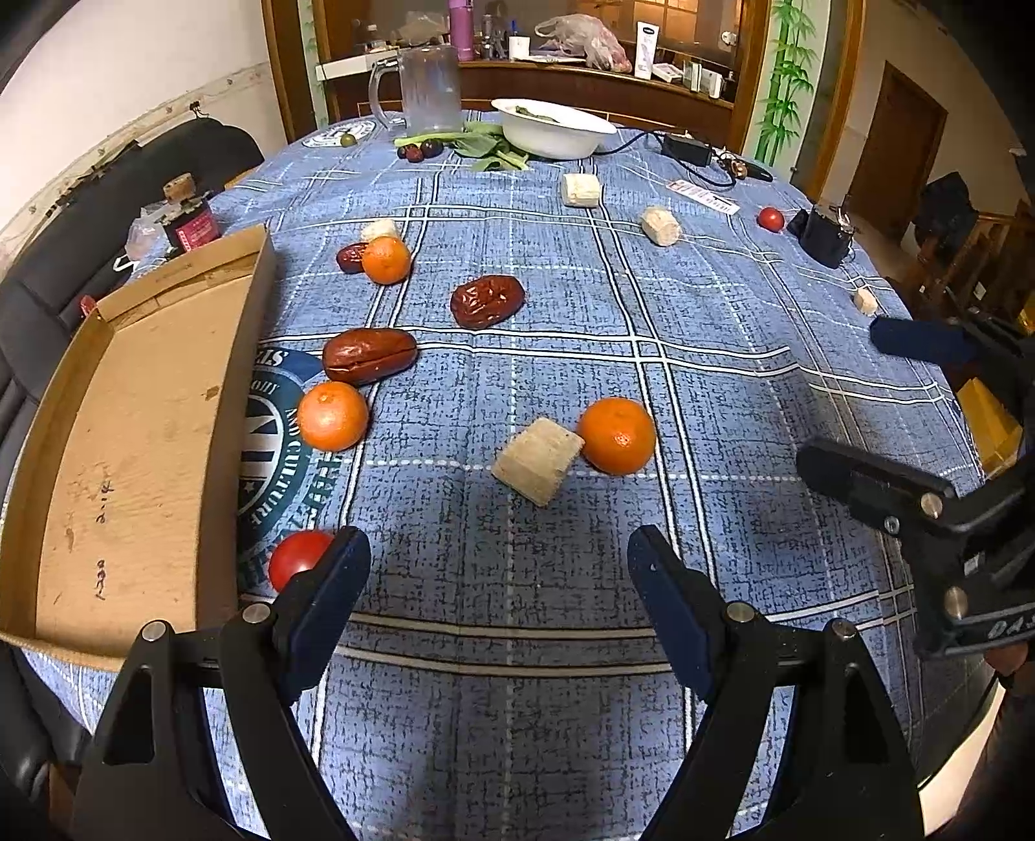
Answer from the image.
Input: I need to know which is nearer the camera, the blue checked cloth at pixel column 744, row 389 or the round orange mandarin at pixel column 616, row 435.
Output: the round orange mandarin
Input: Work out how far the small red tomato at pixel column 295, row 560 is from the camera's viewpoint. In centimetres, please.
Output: 12.3 cm
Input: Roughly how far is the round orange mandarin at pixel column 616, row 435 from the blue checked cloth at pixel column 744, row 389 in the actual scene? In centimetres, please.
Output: 10.8 cm
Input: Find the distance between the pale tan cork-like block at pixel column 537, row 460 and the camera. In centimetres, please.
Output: 14.4 cm
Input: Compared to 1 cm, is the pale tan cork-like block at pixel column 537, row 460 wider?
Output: yes
